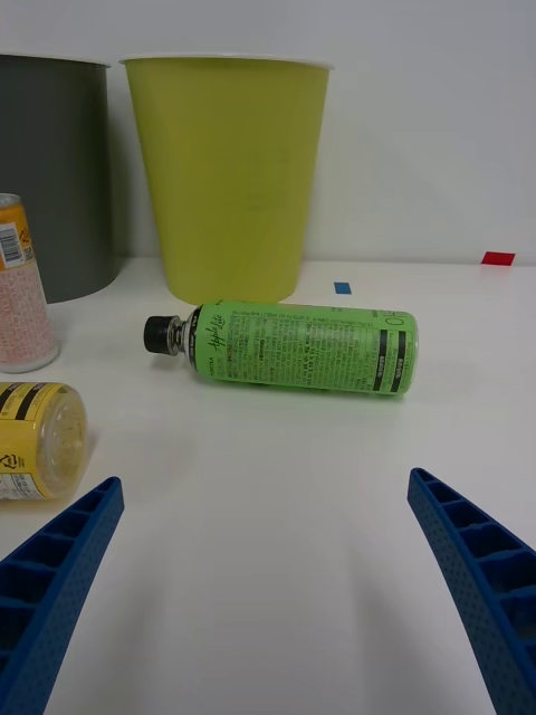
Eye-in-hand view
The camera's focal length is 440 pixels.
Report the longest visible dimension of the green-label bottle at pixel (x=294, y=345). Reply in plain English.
8.1 inches or so.
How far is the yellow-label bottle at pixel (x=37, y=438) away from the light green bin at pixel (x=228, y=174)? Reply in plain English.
I'd say 11.2 inches.
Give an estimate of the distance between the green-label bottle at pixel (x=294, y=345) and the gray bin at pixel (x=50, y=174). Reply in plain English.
Approximately 11.9 inches.
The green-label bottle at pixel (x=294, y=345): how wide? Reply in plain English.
It's about 2.4 inches across.
